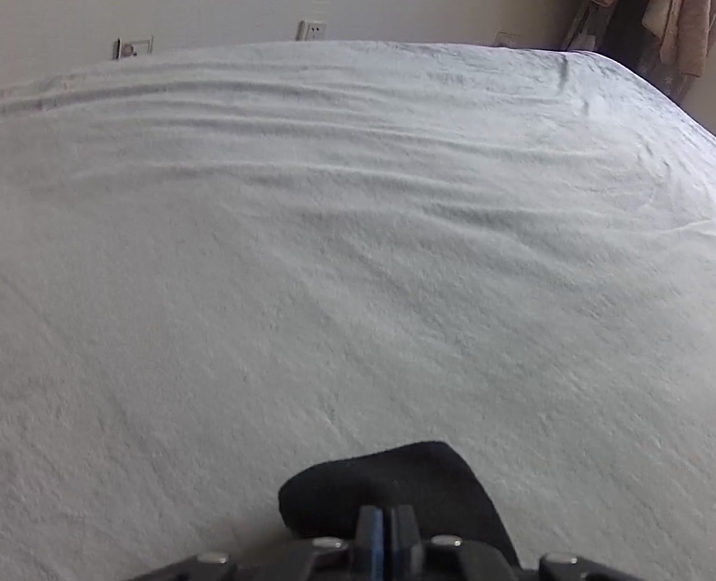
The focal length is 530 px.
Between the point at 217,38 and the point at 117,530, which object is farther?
the point at 217,38

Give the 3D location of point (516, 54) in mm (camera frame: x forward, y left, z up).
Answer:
(948, -300, 478)

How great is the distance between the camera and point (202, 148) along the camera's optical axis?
0.408 m

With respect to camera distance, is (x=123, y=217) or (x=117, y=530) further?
(x=123, y=217)

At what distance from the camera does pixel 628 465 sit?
0.797 ft

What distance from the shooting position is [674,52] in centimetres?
167.1

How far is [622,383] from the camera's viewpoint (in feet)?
0.952

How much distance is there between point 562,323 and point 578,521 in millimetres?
144

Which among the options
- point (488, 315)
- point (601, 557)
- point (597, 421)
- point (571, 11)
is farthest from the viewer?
point (571, 11)

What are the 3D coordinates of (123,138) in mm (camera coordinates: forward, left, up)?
(404, 194, 134)

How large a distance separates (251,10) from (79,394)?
1.291 metres

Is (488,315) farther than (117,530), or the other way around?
(488,315)

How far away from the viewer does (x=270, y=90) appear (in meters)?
0.523

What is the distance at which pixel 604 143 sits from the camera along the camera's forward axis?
2.176ft

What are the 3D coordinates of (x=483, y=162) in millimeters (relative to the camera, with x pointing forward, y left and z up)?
(493, -118, 126)

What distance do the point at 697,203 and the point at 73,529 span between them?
74.1 centimetres

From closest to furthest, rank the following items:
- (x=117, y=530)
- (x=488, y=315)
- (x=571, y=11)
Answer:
(x=117, y=530) → (x=488, y=315) → (x=571, y=11)

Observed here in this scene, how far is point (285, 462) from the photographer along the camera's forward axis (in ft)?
0.698

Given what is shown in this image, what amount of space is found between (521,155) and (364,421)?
408 millimetres

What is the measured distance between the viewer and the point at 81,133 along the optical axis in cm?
40.3

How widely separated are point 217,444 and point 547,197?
0.376 meters

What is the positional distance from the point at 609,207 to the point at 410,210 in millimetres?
237

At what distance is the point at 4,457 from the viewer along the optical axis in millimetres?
187
